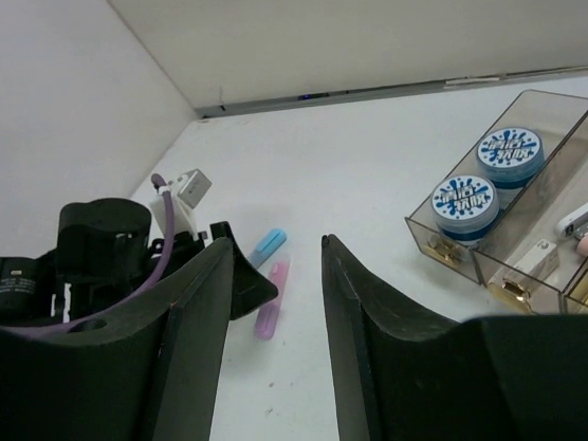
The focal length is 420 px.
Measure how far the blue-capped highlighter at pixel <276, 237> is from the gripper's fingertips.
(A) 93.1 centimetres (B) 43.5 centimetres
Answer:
B
